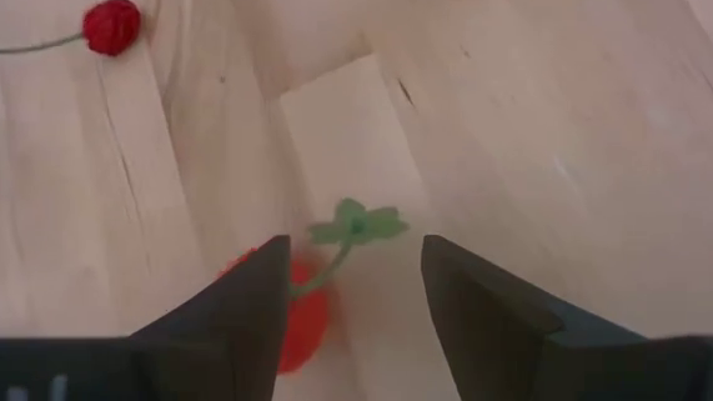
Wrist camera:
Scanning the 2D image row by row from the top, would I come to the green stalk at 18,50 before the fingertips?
yep
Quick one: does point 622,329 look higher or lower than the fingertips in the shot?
lower
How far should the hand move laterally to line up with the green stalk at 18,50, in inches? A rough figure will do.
left by 7
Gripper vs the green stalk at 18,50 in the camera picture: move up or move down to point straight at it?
up
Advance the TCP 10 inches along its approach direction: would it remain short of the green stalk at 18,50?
nope
